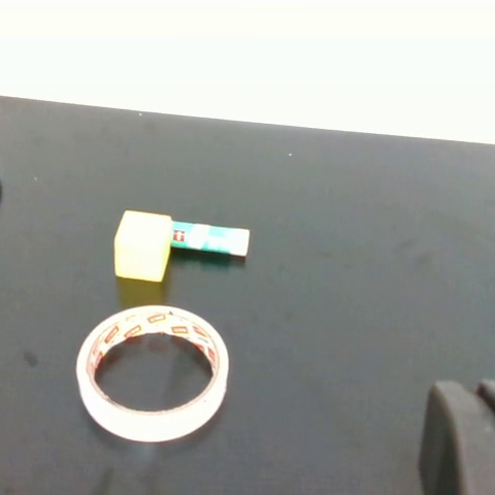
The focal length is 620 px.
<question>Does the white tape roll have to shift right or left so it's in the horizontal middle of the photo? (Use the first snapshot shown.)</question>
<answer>right</answer>
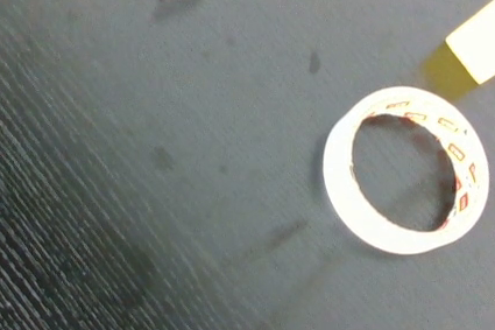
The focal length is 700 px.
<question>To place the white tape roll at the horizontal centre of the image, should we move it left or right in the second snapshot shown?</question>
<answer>left</answer>
